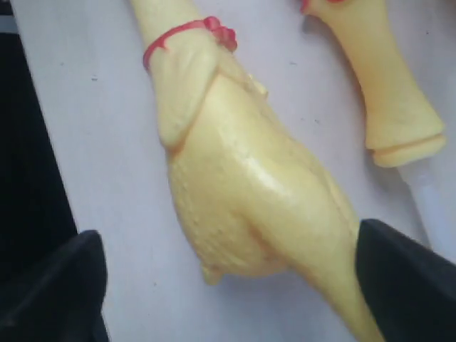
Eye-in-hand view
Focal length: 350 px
> Quick check: fingertips to the long rubber chicken located at (404, 127), along the approach axis, how far in mm? Roughly is fine. Answer in JSON.
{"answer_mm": 97}
> Which way should you move, and how far in each direction, so you point directly at the long rubber chicken located at (404, 127) in mm? Roughly is fine. Answer in JSON. Count right and up as positive.
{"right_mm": 103, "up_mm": 17}
